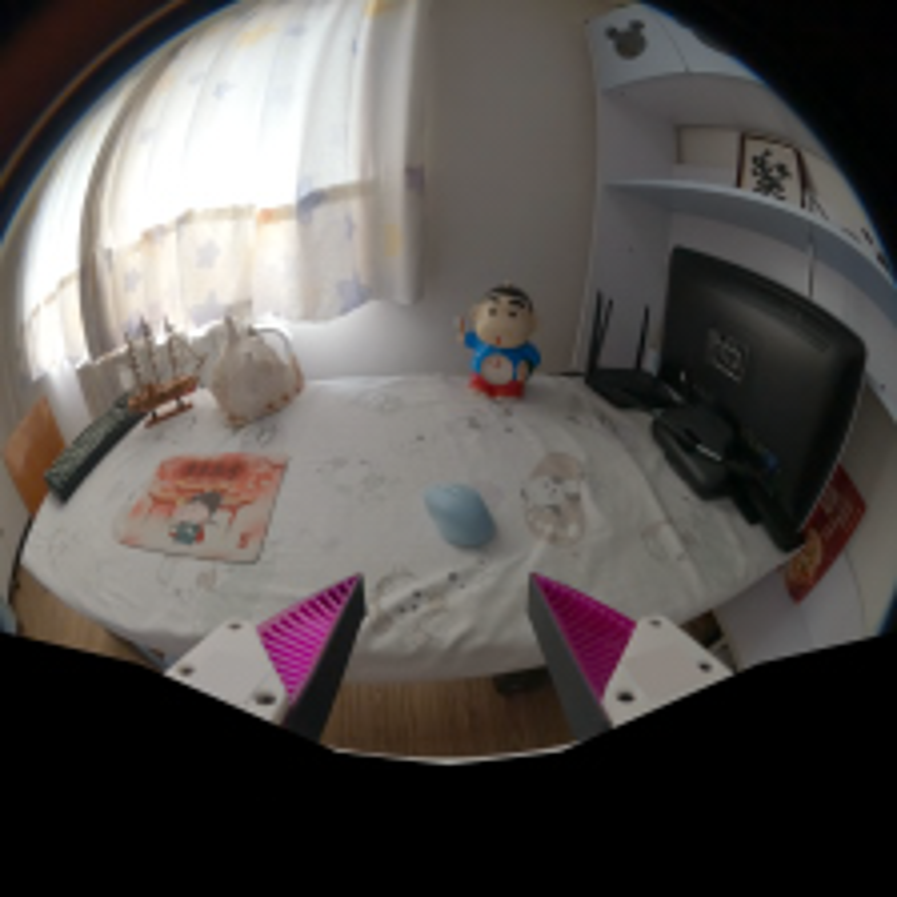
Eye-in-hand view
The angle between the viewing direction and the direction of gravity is 53 degrees.
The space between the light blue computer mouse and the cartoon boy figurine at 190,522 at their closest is 28.8cm.
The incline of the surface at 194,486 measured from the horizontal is 1 degree.
